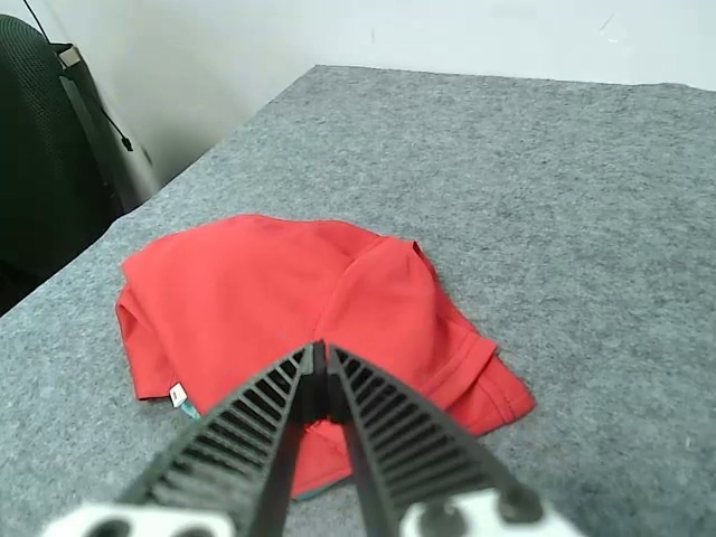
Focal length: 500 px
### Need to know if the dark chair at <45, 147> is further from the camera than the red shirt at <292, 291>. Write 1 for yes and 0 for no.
1

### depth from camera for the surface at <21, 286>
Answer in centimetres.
83.3

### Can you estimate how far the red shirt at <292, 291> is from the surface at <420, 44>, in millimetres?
359

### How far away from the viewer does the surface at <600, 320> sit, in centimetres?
28.0

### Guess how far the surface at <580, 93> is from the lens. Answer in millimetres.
445

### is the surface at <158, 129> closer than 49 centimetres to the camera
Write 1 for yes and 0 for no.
0

